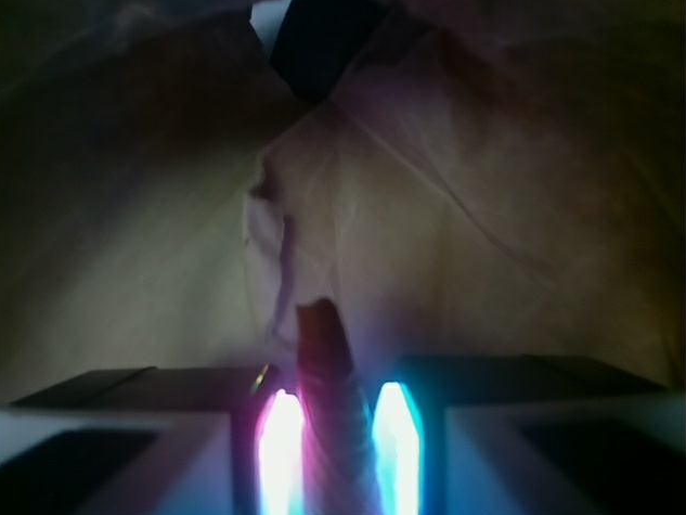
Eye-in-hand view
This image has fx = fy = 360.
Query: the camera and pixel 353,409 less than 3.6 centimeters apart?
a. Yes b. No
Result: b. No
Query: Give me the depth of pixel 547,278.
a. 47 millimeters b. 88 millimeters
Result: b. 88 millimeters
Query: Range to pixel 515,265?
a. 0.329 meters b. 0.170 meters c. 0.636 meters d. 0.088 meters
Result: d. 0.088 meters
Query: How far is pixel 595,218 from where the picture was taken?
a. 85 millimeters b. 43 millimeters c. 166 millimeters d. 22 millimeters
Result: a. 85 millimeters
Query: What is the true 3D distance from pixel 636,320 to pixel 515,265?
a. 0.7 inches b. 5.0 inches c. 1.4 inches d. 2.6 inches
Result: c. 1.4 inches
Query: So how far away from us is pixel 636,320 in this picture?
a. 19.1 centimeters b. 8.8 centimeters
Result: b. 8.8 centimeters
